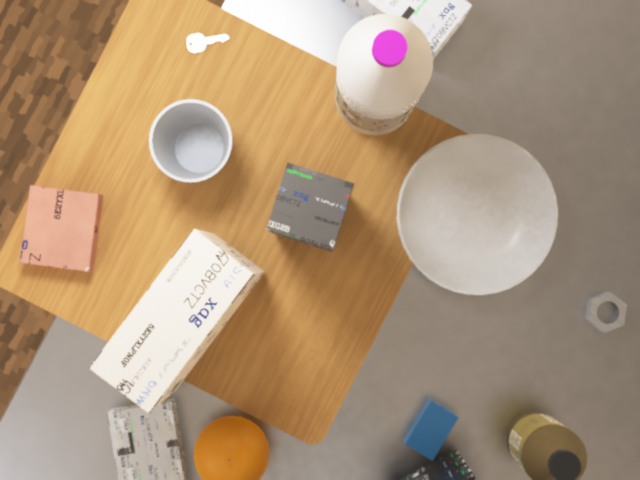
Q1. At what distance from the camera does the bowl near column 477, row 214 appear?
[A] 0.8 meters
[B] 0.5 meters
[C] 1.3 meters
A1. [C] 1.3 meters

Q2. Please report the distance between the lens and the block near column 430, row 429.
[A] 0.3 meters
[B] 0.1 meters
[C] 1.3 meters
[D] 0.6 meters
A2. [C] 1.3 meters

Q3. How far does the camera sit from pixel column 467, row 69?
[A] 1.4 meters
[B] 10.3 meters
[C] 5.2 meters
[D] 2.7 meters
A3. [A] 1.4 meters

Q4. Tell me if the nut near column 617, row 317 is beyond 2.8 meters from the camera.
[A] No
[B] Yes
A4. [A] No

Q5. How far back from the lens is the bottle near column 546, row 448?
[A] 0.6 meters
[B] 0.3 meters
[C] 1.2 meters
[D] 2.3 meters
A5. [C] 1.2 meters

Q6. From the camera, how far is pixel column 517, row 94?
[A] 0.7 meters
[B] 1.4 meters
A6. [B] 1.4 meters

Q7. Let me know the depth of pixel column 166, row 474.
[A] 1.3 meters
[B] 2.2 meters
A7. [A] 1.3 meters

